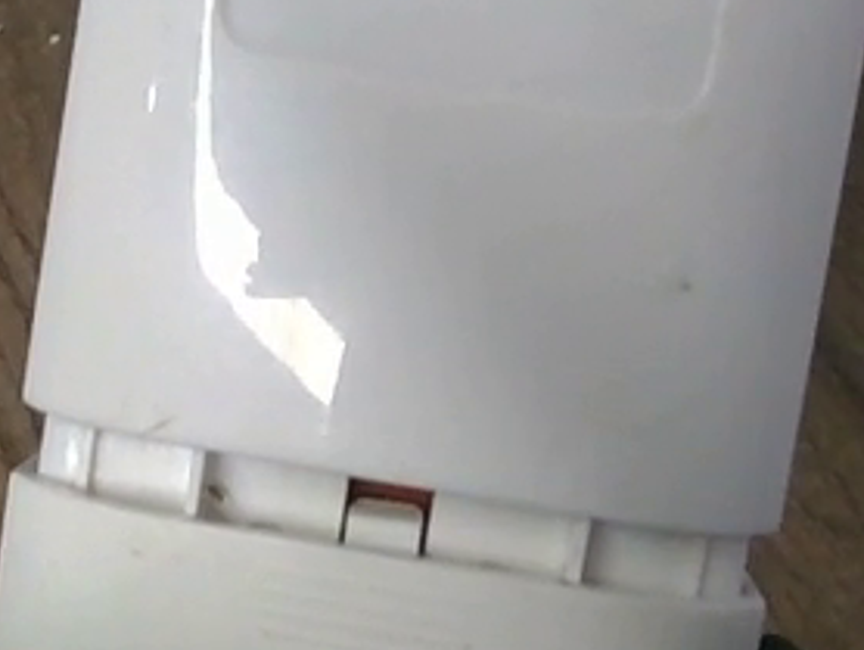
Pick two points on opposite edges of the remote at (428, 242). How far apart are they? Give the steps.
True span ≈ 5.5 cm
Edges: (54, 184), (819, 303)
Apparent span = √((819 − 54)² + (303 − 184)²) = 774 px
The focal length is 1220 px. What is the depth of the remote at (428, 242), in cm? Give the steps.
Distance = focal length × true span / apparent span = 1220 × 5.5 / 774 = 8.7 cm
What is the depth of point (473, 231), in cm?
8.3
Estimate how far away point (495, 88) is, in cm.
8.3
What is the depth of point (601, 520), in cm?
8.4
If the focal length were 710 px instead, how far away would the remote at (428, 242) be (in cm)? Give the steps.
Distance = focal length × true span / apparent span = 710 × 5.5 / 774 = 5.0 cm
